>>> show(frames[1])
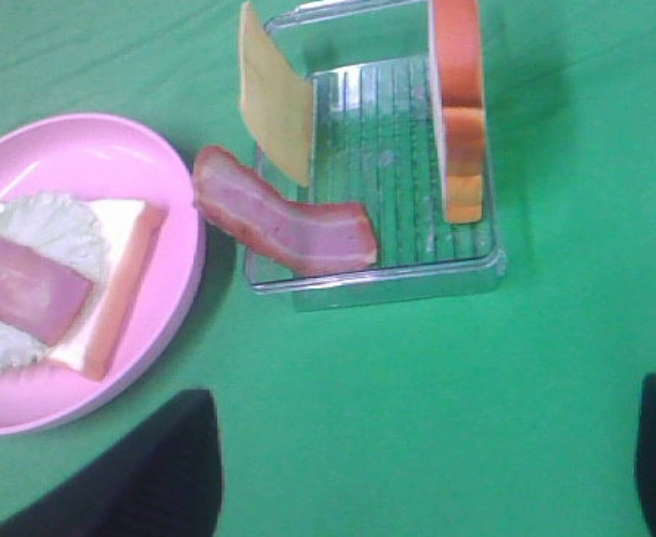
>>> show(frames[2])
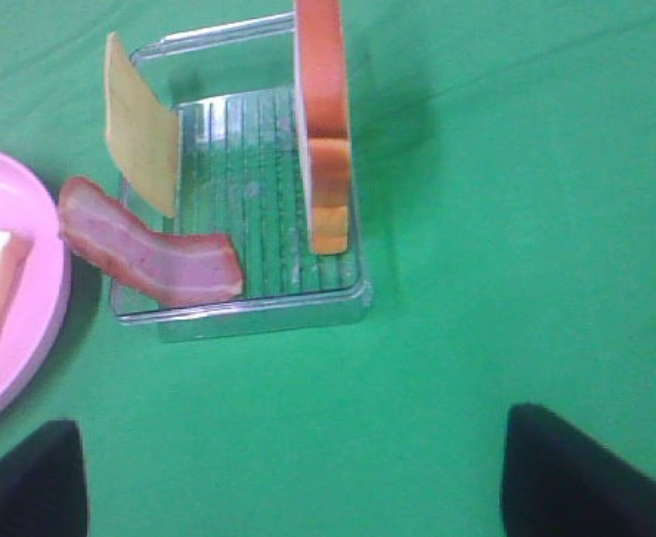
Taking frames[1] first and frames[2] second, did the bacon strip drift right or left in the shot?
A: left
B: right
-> A: left
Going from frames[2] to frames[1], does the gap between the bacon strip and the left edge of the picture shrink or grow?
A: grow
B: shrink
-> A: grow
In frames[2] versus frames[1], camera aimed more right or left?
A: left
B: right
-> B: right
